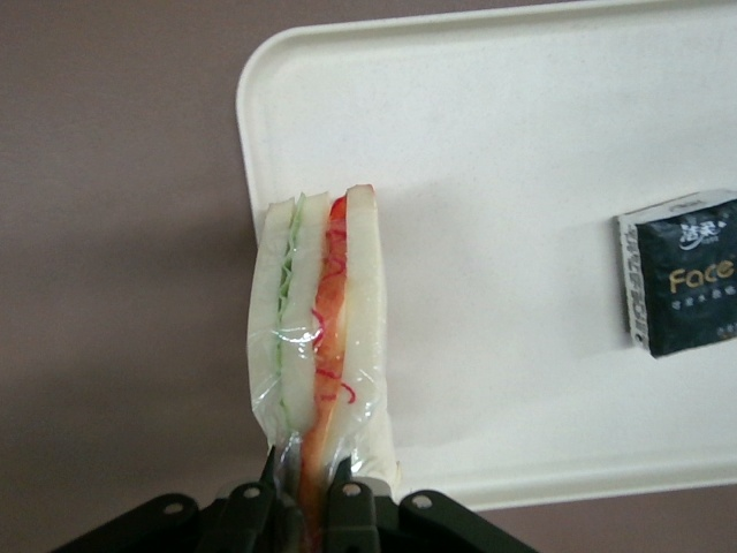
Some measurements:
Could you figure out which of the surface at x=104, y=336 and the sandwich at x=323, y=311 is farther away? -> The surface at x=104, y=336, I'd say.
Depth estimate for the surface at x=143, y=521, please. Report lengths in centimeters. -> 9.8 cm or so.
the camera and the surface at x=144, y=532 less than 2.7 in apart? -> No
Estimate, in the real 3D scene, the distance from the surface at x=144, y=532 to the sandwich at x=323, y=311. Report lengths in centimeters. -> It comes to 7.3 cm.
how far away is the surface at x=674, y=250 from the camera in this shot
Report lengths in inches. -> Close to 8.5 in.
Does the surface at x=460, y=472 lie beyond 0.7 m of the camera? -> No
